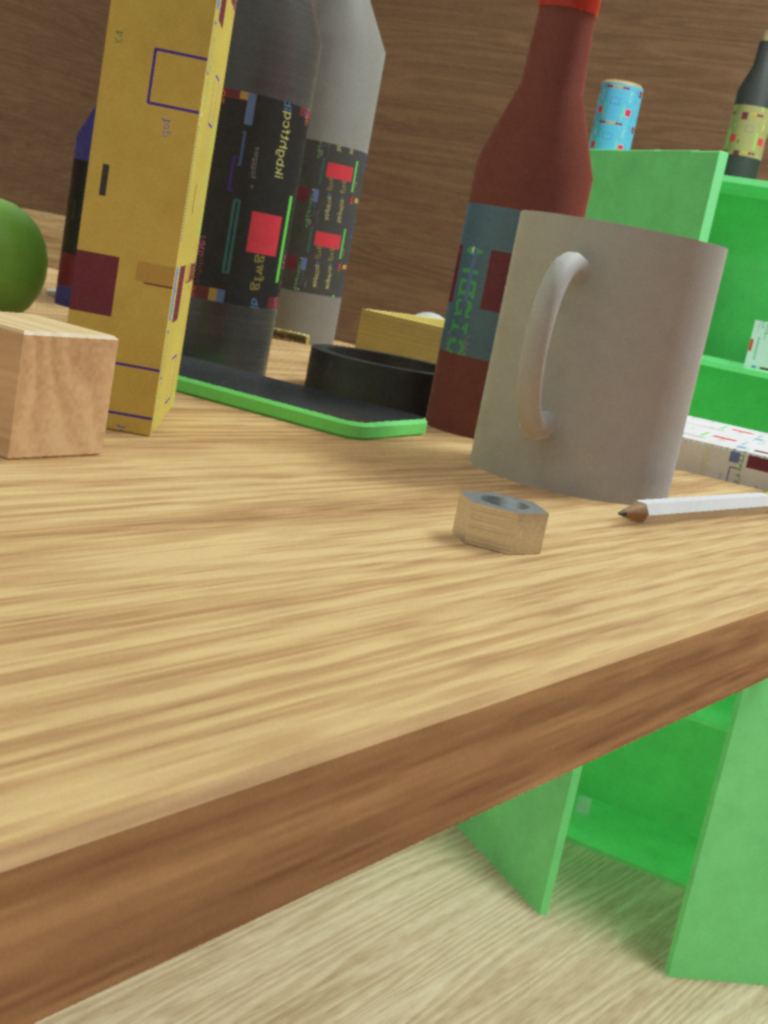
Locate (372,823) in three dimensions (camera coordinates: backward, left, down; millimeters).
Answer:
(-231, 2, 58)

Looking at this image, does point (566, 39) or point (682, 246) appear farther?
point (566, 39)

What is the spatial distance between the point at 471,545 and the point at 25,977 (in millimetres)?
240

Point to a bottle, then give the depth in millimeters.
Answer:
(508, 183), 610 millimeters

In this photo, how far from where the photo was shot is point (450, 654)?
278 millimetres

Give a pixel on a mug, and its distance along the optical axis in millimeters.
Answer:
(596, 357), 507 millimeters

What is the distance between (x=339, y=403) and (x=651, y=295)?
0.169 meters

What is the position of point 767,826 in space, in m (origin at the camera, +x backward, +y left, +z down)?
(-1.698, -0.522, 0.428)

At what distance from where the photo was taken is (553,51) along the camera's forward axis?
0.609 meters

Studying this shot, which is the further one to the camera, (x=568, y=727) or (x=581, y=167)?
(x=581, y=167)

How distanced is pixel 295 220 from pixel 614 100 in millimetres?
1164

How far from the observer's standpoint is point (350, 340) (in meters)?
4.095

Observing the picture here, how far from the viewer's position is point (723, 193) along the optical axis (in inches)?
81.42

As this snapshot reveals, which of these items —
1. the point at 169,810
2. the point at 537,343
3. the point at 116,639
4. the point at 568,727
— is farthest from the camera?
the point at 537,343

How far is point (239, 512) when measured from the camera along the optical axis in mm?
374

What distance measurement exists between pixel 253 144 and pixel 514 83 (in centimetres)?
330.1

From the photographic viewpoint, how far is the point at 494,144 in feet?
2.029

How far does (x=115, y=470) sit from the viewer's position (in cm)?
39.9

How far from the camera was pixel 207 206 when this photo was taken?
66.6 centimetres
